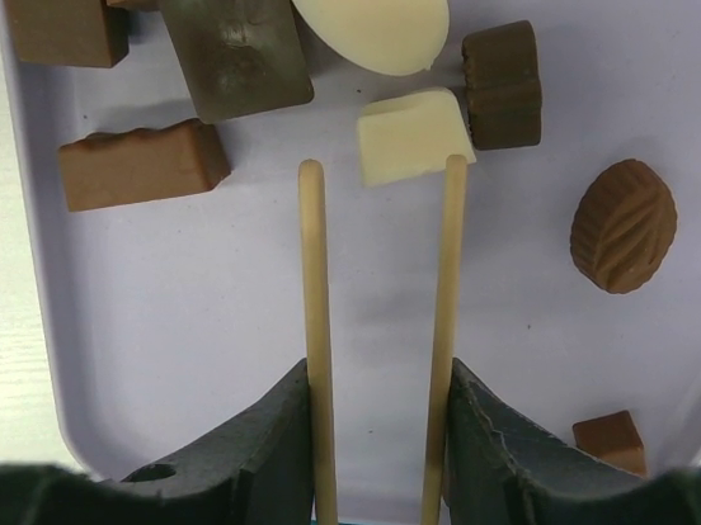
Operator: which direction does the brown bar seen at (x=142, y=165) need to go to line up with the gripper, right or left as seen in the picture?
Robot: right
Operator: Given that the brown bar seen at (x=142, y=165) won't move, must the white chocolate cube seen at (x=413, y=135) go left or right to reach it?
Robot: left
Operator: Would a 0.01 meters advance along the gripper axis move the fingertips beyond the level of the brown bar seen at (x=142, y=165)? Yes or no?
Robot: No.
